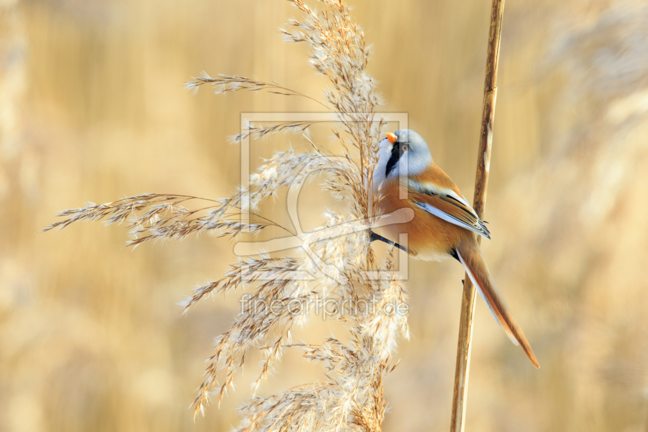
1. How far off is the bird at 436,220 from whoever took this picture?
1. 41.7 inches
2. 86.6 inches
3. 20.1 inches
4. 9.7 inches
4
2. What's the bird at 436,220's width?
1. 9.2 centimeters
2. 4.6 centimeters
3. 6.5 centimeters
2
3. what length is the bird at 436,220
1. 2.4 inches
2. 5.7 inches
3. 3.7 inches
2
